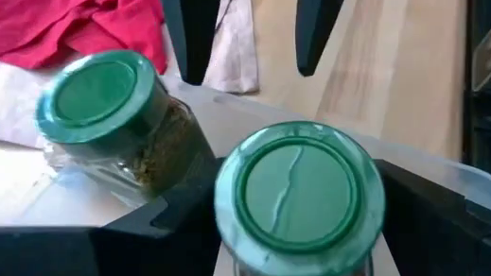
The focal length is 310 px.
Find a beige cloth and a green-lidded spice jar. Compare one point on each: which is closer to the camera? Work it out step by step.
Beige cloth: pixel (231, 75), depth ≈ 25.8 cm
Green-lidded spice jar: pixel (301, 201), depth ≈ 7.8 cm
Compare the depths: 7.8 < 25.8
Closer to the camera: green-lidded spice jar
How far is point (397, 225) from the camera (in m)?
0.08
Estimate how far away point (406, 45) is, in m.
0.26
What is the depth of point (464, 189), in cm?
18.5
